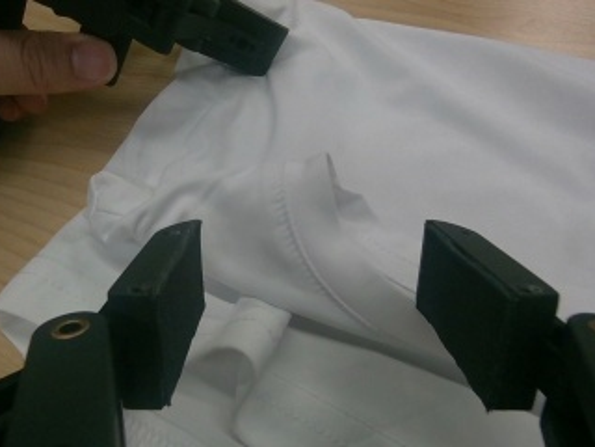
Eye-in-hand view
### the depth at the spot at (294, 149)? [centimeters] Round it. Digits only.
17

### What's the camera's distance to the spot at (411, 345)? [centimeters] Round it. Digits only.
12

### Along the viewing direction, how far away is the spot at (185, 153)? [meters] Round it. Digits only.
0.16

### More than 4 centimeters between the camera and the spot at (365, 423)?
yes

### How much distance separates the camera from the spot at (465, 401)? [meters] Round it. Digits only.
0.11

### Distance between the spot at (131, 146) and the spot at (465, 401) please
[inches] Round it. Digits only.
6

